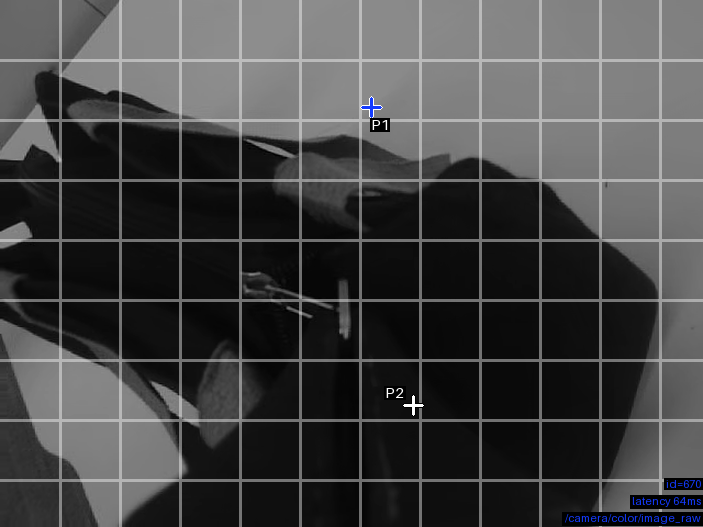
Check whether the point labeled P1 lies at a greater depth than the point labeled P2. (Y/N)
Y.
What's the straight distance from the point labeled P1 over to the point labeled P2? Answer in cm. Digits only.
31.4
